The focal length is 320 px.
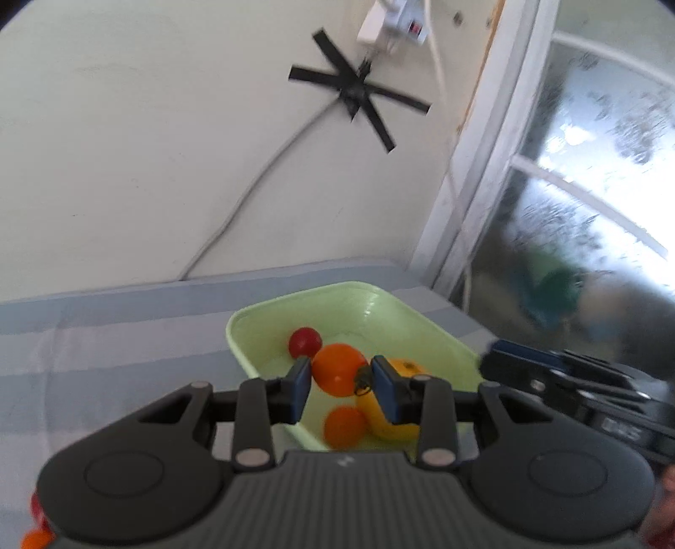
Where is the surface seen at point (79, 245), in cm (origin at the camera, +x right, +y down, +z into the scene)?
(-27.7, -4.8, 23.8)

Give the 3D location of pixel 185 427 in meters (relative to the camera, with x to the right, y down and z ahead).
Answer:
(-0.040, 0.034, 0.067)

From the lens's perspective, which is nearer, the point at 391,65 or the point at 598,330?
the point at 391,65

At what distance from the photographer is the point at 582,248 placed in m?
0.390

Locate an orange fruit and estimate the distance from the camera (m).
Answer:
[339, 368], 0.143 m

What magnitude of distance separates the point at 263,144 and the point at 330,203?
0.132 meters

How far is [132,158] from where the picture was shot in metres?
0.231

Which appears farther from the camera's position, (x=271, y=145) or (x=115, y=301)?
(x=271, y=145)

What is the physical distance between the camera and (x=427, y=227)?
56.1 cm

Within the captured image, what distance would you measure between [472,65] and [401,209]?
0.956ft

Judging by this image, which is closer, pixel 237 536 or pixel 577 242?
pixel 237 536

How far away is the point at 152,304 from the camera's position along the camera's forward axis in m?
0.282

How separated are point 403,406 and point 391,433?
0.356 ft

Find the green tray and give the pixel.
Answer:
(252, 325)

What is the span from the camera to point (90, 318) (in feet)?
0.763

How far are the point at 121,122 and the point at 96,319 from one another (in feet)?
0.618

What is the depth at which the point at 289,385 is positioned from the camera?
4.23 inches

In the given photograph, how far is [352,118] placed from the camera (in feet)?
1.113

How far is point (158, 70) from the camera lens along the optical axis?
0.195 meters
